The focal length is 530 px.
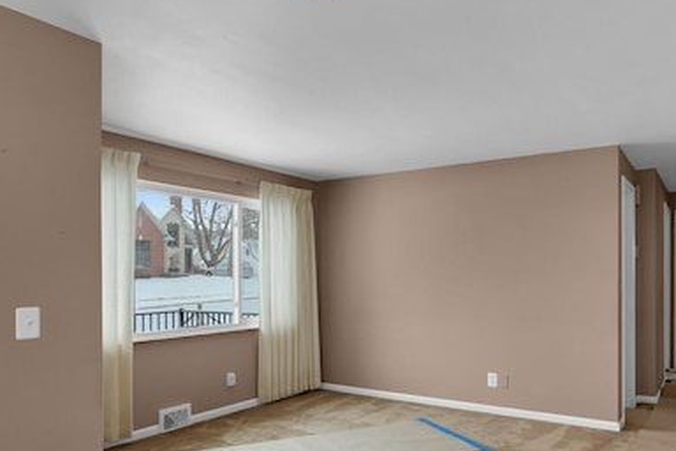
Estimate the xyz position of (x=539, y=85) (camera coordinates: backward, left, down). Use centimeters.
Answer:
(-301, -114, -78)

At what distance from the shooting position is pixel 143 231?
14.6ft

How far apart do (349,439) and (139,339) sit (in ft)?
5.99

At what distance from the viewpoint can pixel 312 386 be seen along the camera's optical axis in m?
5.74

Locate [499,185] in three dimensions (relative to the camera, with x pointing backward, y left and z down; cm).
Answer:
(-484, -148, -35)

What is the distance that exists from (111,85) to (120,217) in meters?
1.18

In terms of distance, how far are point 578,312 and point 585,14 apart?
2.83 metres

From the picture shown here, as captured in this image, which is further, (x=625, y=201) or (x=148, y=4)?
(x=625, y=201)

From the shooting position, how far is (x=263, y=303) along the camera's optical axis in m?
5.20

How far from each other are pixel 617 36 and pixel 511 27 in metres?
0.50

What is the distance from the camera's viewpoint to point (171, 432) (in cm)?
429

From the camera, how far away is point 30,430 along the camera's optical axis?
228 cm

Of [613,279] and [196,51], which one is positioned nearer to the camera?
[196,51]

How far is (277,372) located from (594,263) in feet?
10.3

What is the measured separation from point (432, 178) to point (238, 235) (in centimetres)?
197

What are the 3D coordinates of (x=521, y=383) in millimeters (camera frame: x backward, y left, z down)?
(-4534, -1648, 1411)

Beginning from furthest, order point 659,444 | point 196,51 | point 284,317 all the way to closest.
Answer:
point 284,317, point 659,444, point 196,51

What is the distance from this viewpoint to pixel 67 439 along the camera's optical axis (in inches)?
93.9

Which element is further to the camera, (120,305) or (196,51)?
(120,305)

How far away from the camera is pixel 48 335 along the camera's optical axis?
2.37 meters

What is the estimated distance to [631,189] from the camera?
4792mm

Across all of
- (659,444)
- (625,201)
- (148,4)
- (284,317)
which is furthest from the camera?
(284,317)

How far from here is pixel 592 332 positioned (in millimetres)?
4224
